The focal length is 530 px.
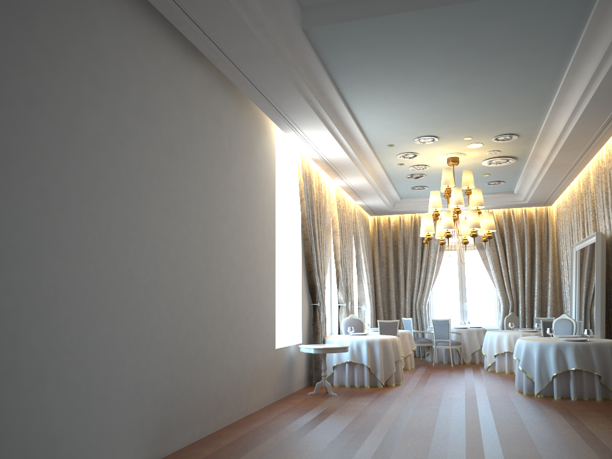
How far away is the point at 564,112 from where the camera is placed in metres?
7.91

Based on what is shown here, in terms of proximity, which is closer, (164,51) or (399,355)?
(164,51)

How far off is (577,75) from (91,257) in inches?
242

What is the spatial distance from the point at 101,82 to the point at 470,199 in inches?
310

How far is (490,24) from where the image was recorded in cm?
561

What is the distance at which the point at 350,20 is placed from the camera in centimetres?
552

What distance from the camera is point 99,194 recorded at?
4240 millimetres

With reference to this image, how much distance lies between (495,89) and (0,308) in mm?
6495

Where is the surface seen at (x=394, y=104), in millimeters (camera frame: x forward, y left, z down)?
(7799, -1306, -1834)

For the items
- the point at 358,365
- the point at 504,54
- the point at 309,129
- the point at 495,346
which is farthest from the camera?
the point at 495,346

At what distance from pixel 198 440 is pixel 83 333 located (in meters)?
2.20

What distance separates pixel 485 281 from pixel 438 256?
6.90m

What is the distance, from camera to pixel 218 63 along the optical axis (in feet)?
19.3

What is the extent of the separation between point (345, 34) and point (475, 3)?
1367mm

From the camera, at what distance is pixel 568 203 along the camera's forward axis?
42.0 feet

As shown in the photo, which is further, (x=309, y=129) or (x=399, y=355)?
(x=399, y=355)

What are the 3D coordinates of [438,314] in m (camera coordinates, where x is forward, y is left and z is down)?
(21.42, -5.35, 3.44)

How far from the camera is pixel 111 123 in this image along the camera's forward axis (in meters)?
4.43

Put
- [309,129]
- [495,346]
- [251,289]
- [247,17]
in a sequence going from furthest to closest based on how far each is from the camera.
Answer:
[495,346] > [309,129] > [251,289] > [247,17]

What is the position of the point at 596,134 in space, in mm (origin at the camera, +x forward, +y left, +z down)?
(8418, -4618, -1505)

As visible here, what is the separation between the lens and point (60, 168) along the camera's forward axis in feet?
12.6

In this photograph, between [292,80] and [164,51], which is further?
[292,80]

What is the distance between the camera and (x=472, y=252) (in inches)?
841
